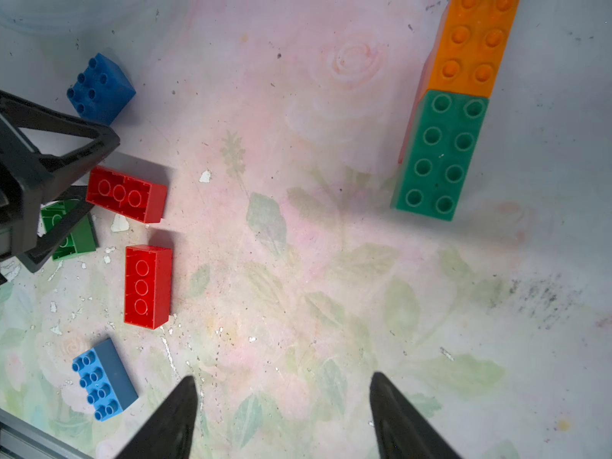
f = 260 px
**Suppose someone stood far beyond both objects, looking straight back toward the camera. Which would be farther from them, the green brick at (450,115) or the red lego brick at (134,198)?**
the green brick

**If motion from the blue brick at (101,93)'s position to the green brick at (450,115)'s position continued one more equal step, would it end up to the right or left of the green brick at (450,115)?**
right

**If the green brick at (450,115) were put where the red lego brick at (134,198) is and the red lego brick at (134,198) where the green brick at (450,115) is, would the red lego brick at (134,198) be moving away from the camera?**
no

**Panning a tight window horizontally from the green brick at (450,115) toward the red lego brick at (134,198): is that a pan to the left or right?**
left

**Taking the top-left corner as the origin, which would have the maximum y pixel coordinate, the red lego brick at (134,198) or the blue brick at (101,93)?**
the red lego brick

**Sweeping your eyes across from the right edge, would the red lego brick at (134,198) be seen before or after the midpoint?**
after

